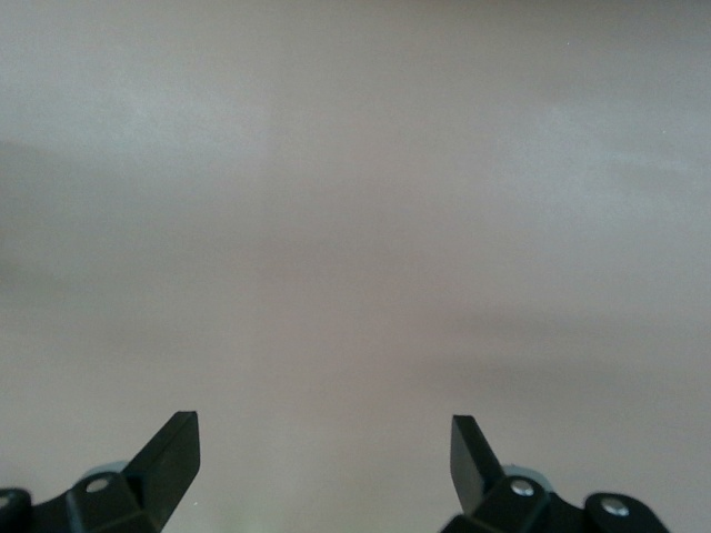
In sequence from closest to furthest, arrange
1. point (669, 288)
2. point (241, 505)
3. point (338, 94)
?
point (338, 94) → point (669, 288) → point (241, 505)

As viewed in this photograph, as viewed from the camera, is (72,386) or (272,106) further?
(72,386)

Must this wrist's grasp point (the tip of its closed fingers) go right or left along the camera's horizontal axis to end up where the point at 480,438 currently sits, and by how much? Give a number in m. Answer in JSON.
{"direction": "right", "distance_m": 0.048}

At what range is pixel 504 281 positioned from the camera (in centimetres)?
57.8

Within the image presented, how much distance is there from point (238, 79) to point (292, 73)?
69mm

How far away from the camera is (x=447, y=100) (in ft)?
1.777

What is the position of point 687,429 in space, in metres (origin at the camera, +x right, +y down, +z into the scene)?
(0.473, 0.232, 0.612)

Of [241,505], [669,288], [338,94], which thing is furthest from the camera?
[241,505]

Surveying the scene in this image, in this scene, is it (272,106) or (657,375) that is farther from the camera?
(657,375)

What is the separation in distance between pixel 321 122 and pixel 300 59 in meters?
0.081

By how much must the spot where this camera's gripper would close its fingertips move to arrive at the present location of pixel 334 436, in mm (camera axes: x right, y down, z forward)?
(-22, 181, 446)

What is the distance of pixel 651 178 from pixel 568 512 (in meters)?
0.592

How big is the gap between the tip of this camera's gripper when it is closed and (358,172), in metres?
0.431

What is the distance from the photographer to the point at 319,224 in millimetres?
564

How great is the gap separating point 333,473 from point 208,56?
1.929 feet

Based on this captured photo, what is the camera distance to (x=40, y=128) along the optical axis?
1.778ft

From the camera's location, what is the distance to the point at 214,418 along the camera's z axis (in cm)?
60.4

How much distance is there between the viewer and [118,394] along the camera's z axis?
59.7 centimetres

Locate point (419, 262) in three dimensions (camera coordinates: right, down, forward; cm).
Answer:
(8.1, -0.7, 57.3)

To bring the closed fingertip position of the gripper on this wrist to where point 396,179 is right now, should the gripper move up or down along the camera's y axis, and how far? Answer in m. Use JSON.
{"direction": "up", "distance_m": 0.175}

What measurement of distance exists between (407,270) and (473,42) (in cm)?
29.8

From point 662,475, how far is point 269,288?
2.068 feet

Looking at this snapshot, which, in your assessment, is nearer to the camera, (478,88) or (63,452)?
(478,88)

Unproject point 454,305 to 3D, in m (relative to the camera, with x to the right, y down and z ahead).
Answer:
(0.131, 0.051, 0.583)

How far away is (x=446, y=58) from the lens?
1.751ft

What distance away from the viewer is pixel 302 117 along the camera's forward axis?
0.543m

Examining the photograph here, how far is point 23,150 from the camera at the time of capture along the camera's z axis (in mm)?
546
